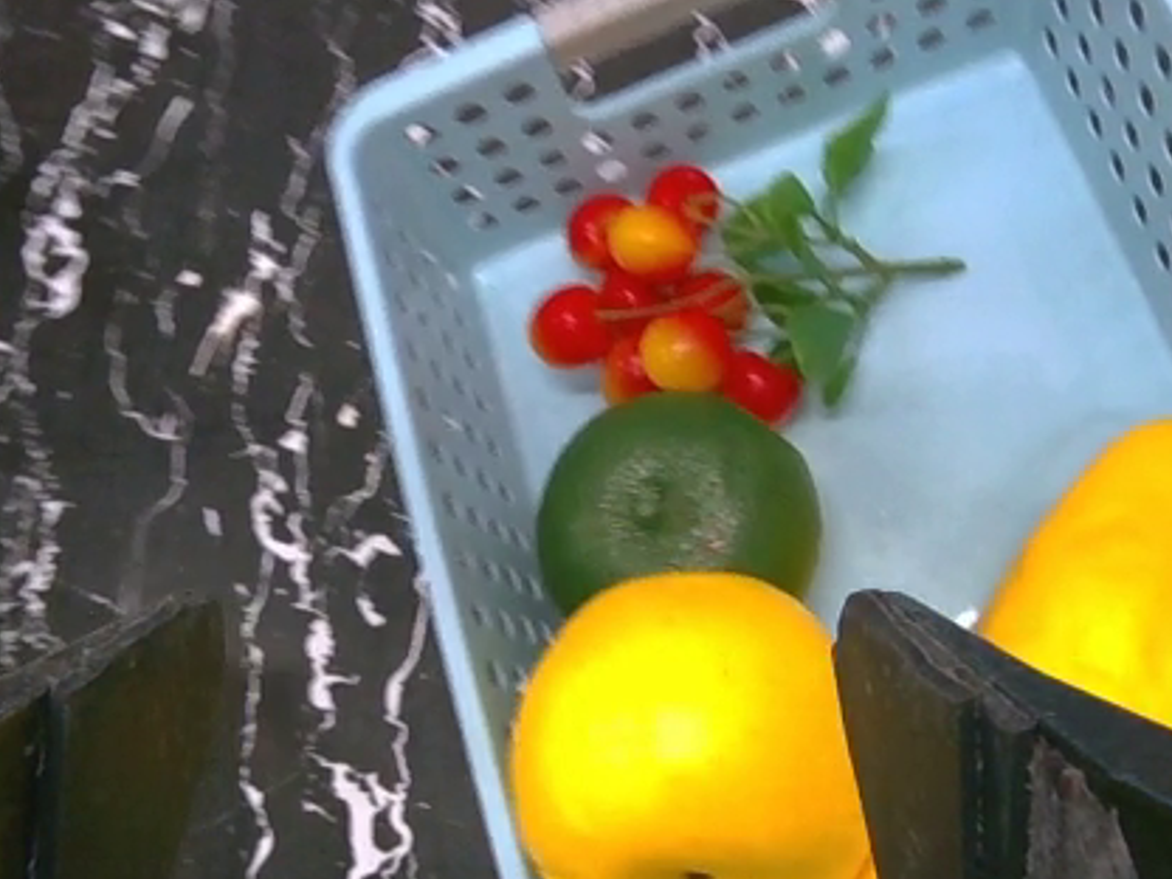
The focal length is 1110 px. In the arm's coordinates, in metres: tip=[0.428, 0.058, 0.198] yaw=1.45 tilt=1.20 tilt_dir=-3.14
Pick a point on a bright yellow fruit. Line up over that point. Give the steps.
Bright yellow fruit: at (686, 787)
Going straight down, the gripper lands at: (646, 678)
Offset right in the image ≈ 0.007 m
Offset up in the image ≈ -0.020 m
Image right, in the arm's axes = (cos(yaw), sin(yaw)) = (cos(1.45), sin(1.45)) = (0.121, 0.993)
Image up, in the arm's axes = (-sin(yaw), cos(yaw)) = (-0.993, 0.121)
Move = offset right * image right + offset up * image up = 0.007 * (0.121, 0.993) + (-0.020) * (-0.993, 0.121) = (0.021, 0.005) m
Target = tip + move = (0.428, 0.058) + (0.021, 0.005) = (0.449, 0.063) m
Distance to move = sqrt(0.021^2 + 0.005^2) = 0.022 m
Lined up already (within 0.02 m)? 0.022 >= 0.02, so no
